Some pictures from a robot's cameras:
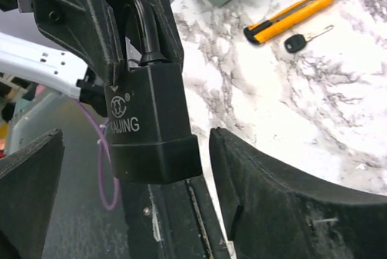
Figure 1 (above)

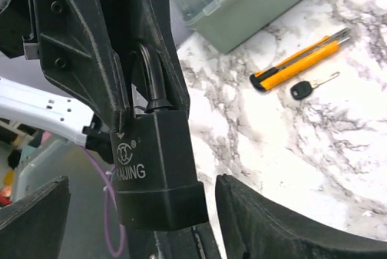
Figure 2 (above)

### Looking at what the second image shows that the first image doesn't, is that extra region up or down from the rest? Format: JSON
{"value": "up"}

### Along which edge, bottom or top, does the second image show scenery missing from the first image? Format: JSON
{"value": "top"}

